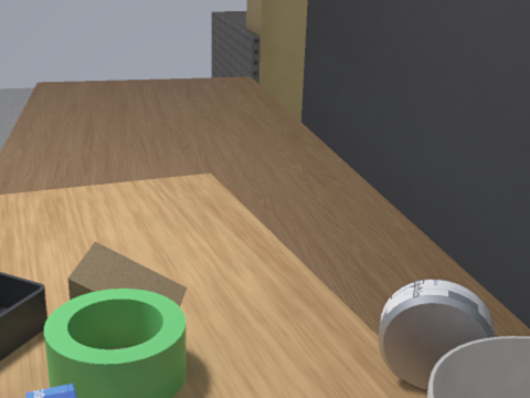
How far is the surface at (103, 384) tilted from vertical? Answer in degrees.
0
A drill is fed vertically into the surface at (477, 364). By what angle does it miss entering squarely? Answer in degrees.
81
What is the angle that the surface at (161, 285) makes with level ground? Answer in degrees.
26
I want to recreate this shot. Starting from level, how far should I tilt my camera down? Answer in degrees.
21
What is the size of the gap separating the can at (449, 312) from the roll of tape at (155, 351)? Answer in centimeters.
15.1
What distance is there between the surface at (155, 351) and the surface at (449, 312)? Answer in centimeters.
21.9
